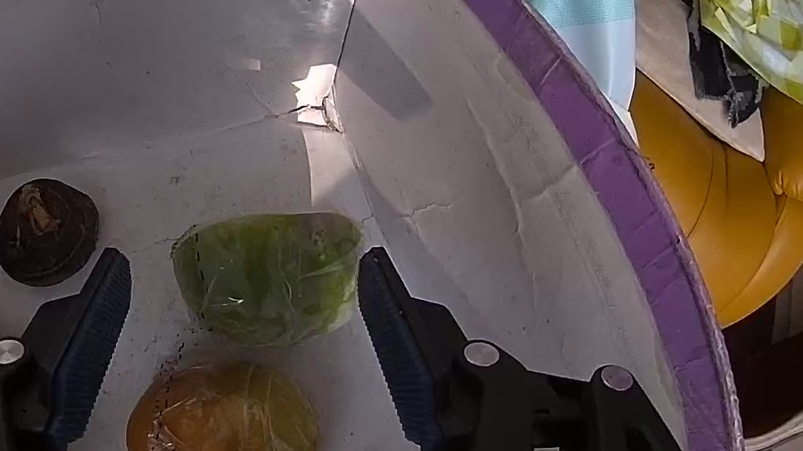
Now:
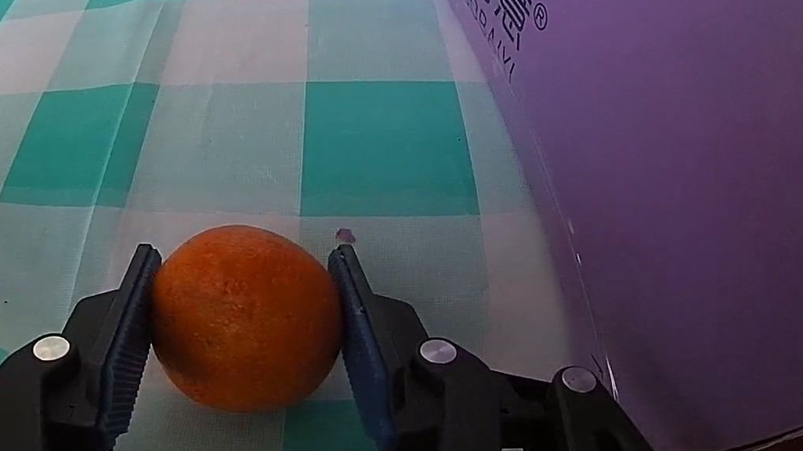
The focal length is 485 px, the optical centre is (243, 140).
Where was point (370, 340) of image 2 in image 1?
on the gripper
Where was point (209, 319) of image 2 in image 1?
moved
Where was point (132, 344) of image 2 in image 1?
on the gripper
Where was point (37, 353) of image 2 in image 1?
on the gripper
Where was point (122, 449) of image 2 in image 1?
on the gripper
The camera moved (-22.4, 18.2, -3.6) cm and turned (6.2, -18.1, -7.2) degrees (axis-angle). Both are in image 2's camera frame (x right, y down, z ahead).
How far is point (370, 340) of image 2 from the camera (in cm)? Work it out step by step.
In image 1: it moves with the camera, so can't triangulate
Estimated depth ≈ 8.2 cm
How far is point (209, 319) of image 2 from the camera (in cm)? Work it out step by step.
In image 1: it moved, so can't triangulate
Estimated depth ≈ 9.0 cm
